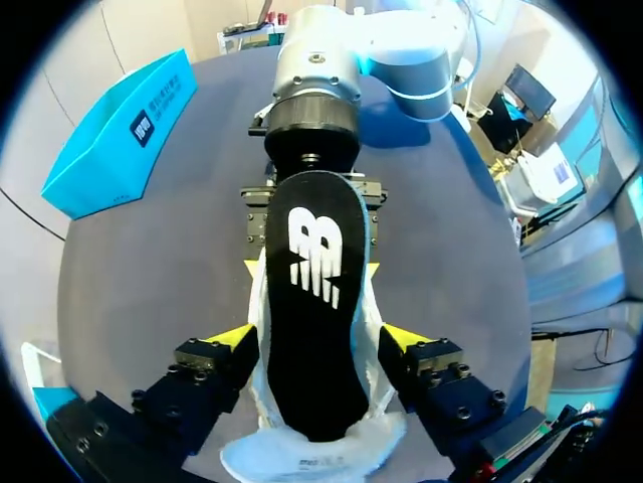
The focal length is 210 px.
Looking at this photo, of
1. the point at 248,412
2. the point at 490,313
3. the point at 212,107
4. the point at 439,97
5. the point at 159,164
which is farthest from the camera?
the point at 212,107

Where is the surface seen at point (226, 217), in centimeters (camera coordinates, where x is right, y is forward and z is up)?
(-11.7, 24.8, 3.6)

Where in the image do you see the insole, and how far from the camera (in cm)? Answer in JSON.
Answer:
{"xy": [312, 302], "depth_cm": 12.1}

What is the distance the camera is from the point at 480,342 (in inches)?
7.96

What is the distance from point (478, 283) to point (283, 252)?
269 millimetres

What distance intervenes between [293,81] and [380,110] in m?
0.259

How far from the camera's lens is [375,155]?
293 millimetres

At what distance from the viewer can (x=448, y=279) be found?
9.12 inches

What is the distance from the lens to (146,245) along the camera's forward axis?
9.08 inches

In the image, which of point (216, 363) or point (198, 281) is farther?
point (198, 281)

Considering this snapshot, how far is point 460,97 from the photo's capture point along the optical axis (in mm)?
1034

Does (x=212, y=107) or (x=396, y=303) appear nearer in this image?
(x=396, y=303)

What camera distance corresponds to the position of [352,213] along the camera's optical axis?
4.22 inches

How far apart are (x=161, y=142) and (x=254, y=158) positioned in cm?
22.3

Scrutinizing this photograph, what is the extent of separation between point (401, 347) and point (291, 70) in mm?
230

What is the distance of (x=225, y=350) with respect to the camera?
73mm

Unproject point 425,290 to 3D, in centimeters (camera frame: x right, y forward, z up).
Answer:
(12.5, 22.6, -5.2)

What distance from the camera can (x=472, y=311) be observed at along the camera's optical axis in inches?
8.56
